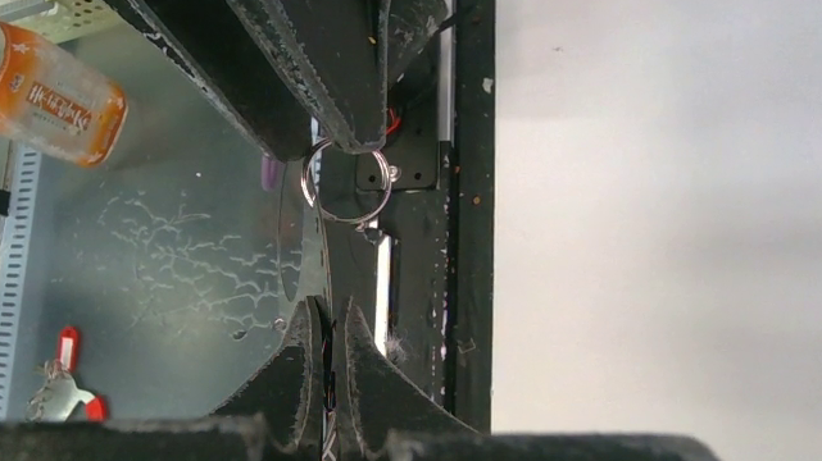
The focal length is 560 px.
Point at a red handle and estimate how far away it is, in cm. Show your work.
Location: (69, 333)
Edges: (66, 369), (70, 327)
Span in the image = √((70 − 66)² + (369 − 327)²) = 42 px
Physical span ≈ 4.3 cm
Distance from the camera = focal length × physical span ÷ span in the image = 560 × 4.3 ÷ 42 = 57.3 cm
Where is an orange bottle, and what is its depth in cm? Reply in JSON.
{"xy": [21, 88], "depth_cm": 47.1}
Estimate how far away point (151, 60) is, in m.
0.593
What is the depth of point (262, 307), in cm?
49.9
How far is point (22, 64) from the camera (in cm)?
46.6
